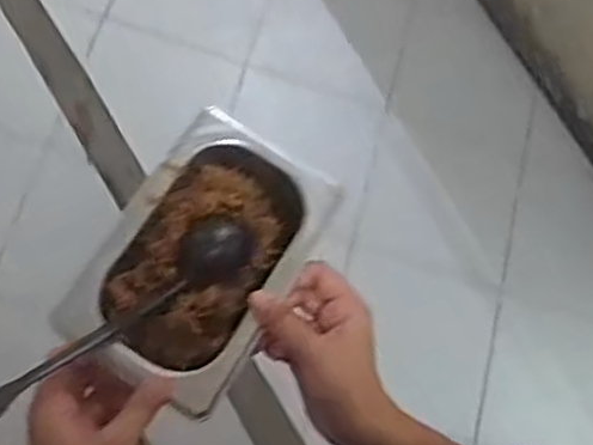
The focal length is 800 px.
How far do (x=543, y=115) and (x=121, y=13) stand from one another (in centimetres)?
89.2

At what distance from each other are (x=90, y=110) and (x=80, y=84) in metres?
0.055

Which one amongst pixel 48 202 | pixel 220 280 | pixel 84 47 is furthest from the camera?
pixel 84 47

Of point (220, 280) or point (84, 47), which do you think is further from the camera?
point (84, 47)

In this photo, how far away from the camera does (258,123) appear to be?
5.280 feet

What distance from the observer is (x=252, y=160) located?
0.534 metres

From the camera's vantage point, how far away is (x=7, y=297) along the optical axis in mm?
1254

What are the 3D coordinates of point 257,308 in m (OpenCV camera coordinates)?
(-0.024, 0.051, 0.482)

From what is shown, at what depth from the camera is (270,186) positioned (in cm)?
53.7

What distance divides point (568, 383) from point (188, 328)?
133.1 centimetres

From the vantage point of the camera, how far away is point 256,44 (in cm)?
159.2

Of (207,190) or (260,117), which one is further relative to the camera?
(260,117)

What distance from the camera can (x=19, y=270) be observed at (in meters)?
1.279

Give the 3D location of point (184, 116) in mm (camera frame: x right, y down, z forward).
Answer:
(-222, -209, 1584)

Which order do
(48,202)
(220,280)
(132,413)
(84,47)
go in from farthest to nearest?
(84,47), (48,202), (220,280), (132,413)

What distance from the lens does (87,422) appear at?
44.7 cm

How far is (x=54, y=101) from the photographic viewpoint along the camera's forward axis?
1.487 metres

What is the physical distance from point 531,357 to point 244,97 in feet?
2.547

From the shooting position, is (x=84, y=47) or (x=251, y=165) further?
(x=84, y=47)

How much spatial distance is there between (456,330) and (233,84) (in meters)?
0.659

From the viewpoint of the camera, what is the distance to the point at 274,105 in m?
1.602

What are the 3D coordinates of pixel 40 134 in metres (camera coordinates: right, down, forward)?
(-0.469, -0.160, 1.451)

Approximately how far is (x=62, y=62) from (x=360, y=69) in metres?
0.578
